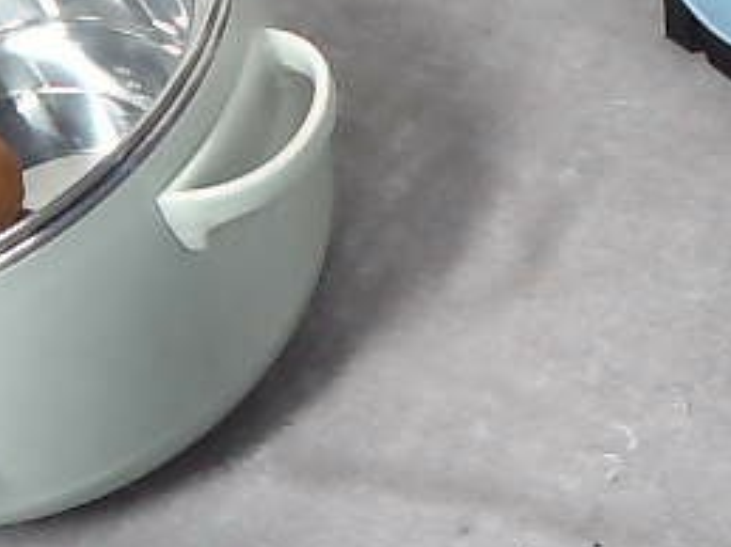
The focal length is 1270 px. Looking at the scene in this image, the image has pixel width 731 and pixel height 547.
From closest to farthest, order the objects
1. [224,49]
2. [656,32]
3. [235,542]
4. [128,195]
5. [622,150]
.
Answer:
[128,195] < [224,49] < [235,542] < [622,150] < [656,32]

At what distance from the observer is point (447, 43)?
0.577 meters

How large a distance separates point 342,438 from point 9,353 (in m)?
0.128

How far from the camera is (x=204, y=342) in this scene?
424 millimetres

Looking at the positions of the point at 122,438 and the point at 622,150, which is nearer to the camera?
the point at 122,438

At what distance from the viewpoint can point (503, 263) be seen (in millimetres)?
495

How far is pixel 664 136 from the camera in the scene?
1.693ft

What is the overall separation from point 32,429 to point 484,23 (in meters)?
0.283

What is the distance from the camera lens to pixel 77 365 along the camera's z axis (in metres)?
0.398

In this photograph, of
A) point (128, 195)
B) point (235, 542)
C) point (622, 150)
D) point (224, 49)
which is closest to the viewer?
point (128, 195)

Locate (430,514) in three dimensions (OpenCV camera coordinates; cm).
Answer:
(2.2, 8.3, 43.3)

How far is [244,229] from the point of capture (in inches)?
16.32

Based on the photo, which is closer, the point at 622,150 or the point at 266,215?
the point at 266,215

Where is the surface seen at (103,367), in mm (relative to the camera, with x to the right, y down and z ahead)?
(-82, 30, 404)

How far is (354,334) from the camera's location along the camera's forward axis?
0.490 meters

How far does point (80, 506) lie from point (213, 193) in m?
0.153

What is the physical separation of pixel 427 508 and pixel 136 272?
129mm

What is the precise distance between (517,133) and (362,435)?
153 millimetres

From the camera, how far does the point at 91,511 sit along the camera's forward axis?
467 millimetres

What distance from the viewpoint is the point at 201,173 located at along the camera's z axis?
1.287ft

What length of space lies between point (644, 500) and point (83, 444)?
187 millimetres

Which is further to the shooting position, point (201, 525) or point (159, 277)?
point (201, 525)

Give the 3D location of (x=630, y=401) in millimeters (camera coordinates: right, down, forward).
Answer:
(94, 45, 444)
